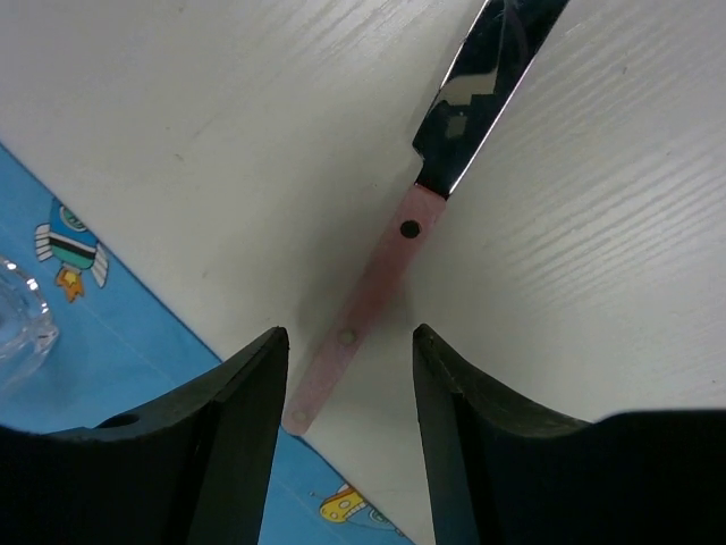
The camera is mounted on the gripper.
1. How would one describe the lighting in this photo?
The lighting is rather dim, with a soft sheen on the pale surface.
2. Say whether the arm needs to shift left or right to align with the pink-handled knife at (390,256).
right
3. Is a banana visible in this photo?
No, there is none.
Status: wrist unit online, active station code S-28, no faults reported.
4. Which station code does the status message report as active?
The active station code is S-28.
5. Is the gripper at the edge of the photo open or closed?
The gripper is open, with a visible gap between its two fingers.
